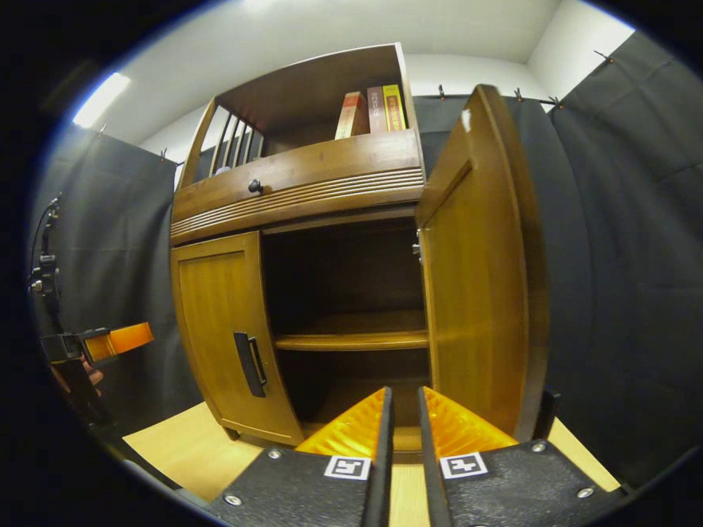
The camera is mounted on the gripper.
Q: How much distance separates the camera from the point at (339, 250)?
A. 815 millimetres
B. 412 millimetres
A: A
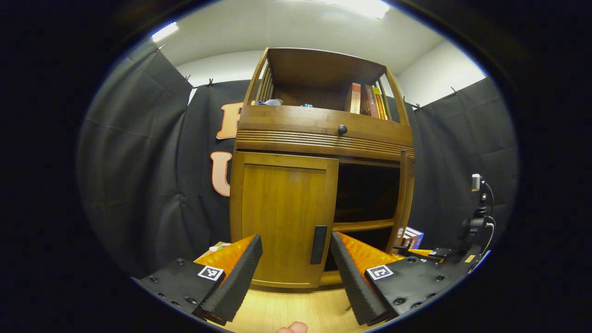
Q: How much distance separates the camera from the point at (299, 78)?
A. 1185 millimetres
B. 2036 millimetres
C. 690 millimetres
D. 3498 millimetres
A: C
